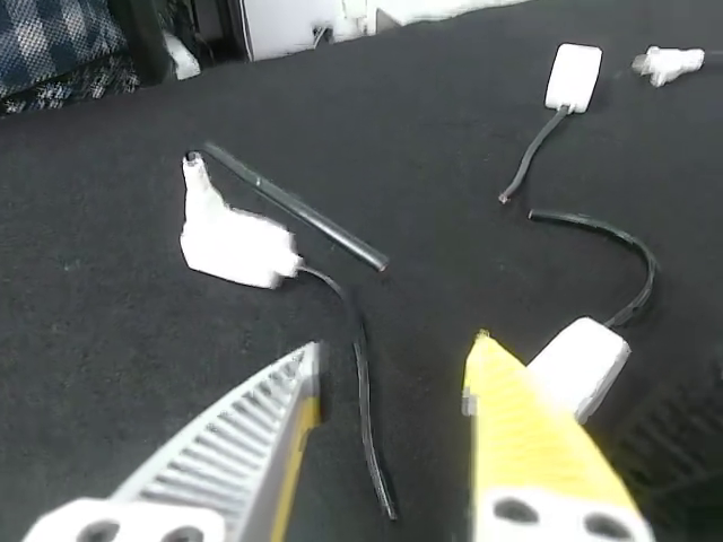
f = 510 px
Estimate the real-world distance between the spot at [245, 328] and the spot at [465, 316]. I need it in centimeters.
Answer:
~10.3cm
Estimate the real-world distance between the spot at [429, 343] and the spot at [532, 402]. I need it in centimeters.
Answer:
~11.7cm
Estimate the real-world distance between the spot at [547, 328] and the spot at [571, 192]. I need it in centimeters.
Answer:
~10.0cm
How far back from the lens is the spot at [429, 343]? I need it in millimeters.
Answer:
~229mm
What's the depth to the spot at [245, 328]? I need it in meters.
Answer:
~0.240m
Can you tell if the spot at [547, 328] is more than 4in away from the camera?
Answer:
Yes
